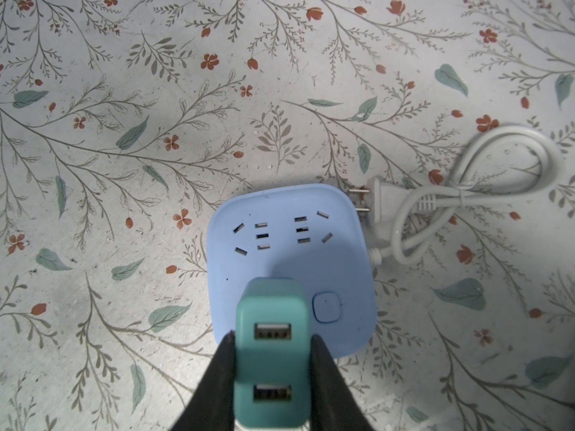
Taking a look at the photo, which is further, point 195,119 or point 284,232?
point 195,119

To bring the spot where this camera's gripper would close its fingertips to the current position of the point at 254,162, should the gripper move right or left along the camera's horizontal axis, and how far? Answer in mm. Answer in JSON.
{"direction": "left", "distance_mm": 21}

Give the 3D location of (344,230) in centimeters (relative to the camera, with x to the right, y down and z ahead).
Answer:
(3.4, 0.8, 15.1)

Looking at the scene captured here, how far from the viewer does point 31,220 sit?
182 mm

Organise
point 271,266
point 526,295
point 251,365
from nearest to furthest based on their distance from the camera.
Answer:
point 251,365, point 271,266, point 526,295

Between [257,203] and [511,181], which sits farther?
[511,181]

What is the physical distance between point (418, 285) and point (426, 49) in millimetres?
187

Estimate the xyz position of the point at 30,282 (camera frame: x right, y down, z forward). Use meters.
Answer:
(-0.195, 0.048, 0.172)

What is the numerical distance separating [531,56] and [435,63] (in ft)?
0.255

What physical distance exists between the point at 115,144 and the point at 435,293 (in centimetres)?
26.9

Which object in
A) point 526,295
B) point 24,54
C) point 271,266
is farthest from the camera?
point 24,54

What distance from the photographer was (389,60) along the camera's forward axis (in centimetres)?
21.1

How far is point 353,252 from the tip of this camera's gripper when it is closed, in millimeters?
75

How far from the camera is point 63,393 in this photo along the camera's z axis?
0.158 metres

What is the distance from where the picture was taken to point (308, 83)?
0.207 meters

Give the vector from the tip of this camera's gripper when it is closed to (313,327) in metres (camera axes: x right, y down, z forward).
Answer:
(0.021, 0.010, 0.043)

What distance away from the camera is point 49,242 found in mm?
178

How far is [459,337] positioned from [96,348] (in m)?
0.247

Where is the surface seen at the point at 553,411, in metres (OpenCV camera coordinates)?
(0.161, 0.111, 0.160)

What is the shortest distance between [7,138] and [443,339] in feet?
1.237

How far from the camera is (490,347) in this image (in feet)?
0.547

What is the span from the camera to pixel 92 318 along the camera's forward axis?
16.8 centimetres

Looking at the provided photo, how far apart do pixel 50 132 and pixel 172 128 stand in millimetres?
109

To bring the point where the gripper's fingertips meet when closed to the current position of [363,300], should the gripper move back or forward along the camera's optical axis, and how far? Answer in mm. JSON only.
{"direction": "forward", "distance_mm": 46}

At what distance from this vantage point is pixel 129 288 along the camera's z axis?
17.2 cm

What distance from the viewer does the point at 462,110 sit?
20.2cm
